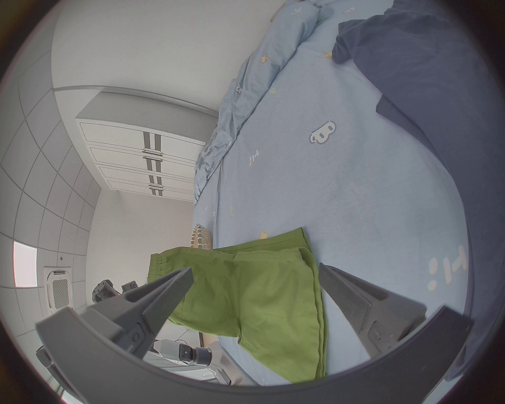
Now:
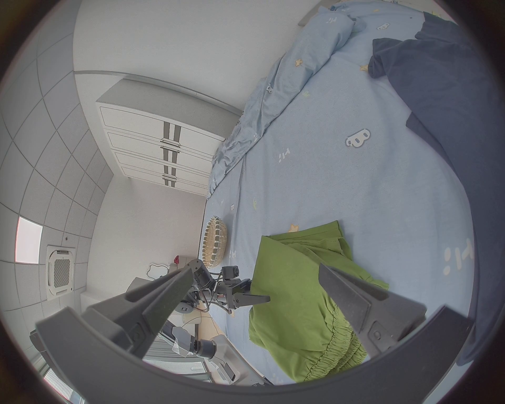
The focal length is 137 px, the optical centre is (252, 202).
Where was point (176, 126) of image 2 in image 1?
[156, 135]
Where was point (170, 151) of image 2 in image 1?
[152, 160]
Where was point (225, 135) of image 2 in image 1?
[206, 139]
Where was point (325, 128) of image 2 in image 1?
[290, 126]
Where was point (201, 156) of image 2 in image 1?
[185, 163]
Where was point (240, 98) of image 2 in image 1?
[218, 100]
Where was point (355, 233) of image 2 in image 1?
[323, 240]
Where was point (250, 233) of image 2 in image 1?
[229, 240]
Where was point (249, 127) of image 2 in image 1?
[223, 131]
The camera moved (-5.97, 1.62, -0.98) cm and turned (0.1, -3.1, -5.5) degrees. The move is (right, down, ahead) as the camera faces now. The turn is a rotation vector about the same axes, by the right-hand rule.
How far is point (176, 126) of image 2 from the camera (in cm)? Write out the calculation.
Match in image 1: (156, 135)
Lens distortion: too large to triangulate
Estimated depth ≈ 114.4 cm
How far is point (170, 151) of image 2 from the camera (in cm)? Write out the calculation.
Match in image 1: (152, 160)
Lens distortion: too large to triangulate
Estimated depth ≈ 146.7 cm
